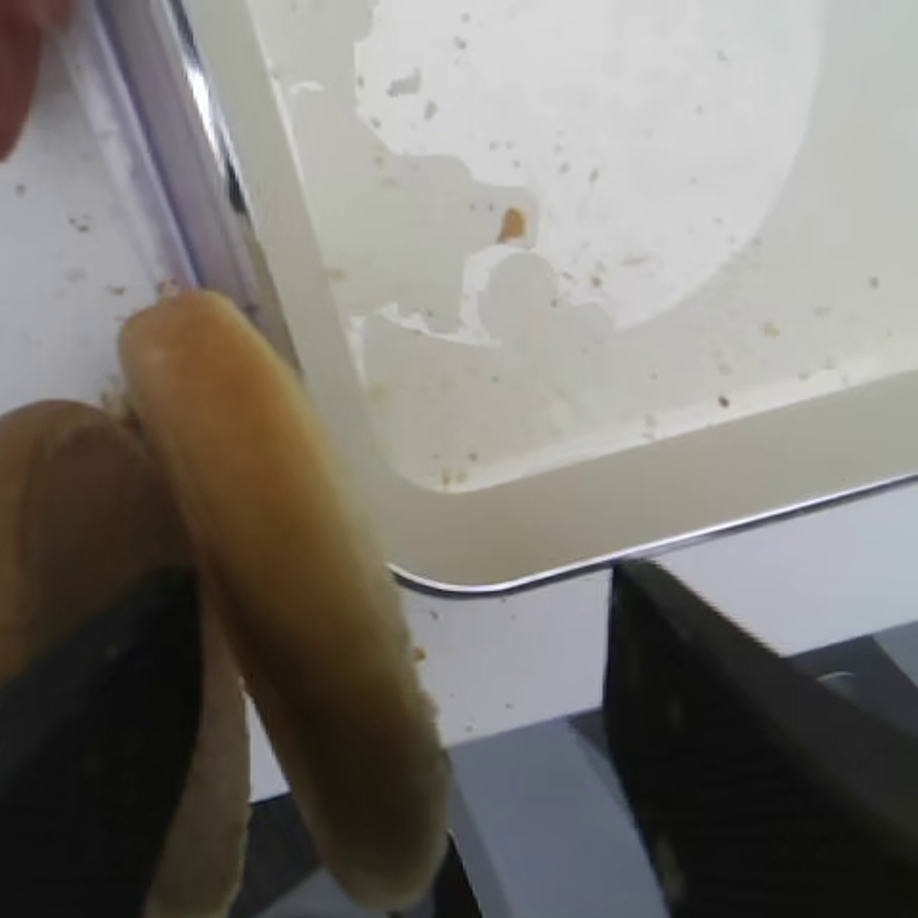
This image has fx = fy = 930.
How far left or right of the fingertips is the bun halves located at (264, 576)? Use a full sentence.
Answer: Relative to the jaws, the side-to-side position of the bun halves located at (264, 576) is 0.6 inches to the left.
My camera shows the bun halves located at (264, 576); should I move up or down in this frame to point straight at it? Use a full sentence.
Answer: In the camera picture, the jaws need to travel toward the bun halves located at (264, 576) by going up.
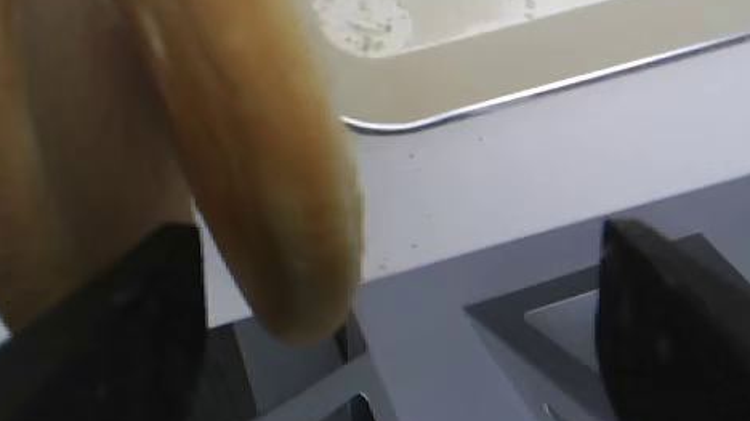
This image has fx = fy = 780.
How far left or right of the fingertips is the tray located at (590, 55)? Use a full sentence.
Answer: Relative to the jaws, the side-to-side position of the tray located at (590, 55) is 1.9 inches to the right.
